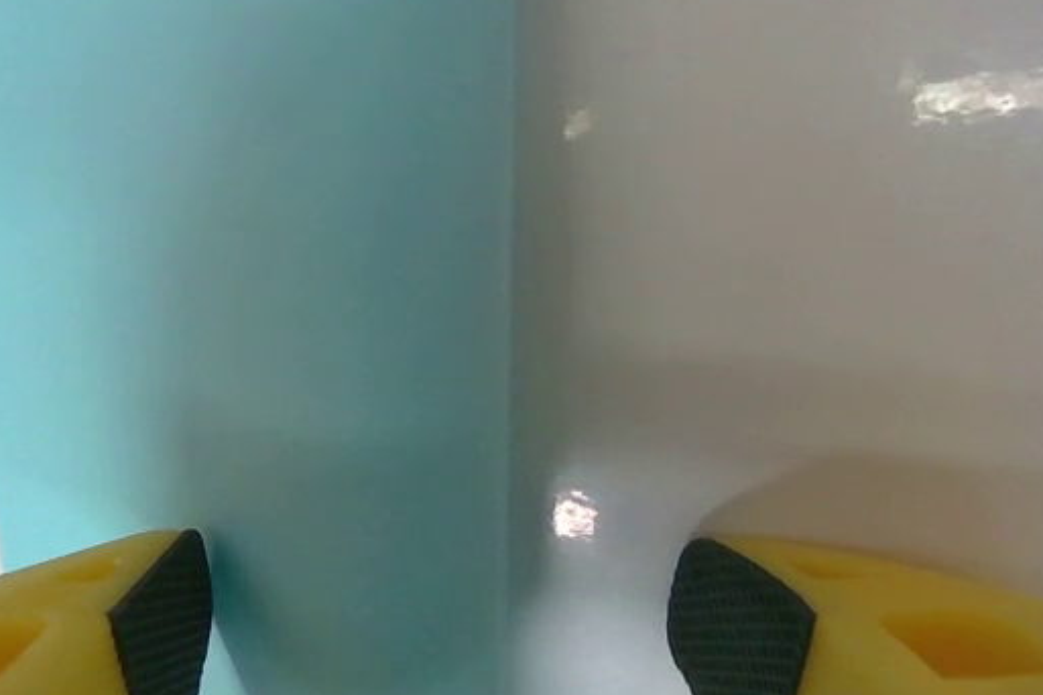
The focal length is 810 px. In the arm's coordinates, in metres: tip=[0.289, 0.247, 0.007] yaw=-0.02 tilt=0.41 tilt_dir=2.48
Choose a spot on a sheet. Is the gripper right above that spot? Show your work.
Sheet: at (218, 183)
Where the gripper would land: (456, 569)
Error right in the image ≈ -0.025 m
Error up in the image ≈ 0.046 m
Image right, in the arm's axes = (cos(yaw), sin(yaw)) = (cos(-0.02), sin(-0.02)) = (1.000, -0.020)
Image up, in the arm's axes = (-sin(yaw), cos(yaw)) = (0.020, 1.000)
Move = error right · image right + error up · image up = -0.025 · (1.000, -0.020) + 0.046 · (0.020, 1.000) = (-0.024, 0.046) m
New position = tip + move = (0.289, 0.247) + (-0.024, 0.046) = (0.265, 0.293) m
Distance to move = √((-0.024)² + 0.046²) = 0.052 m
Lined up (within 0.02 m)? 0.052 ≥ 0.02, so no
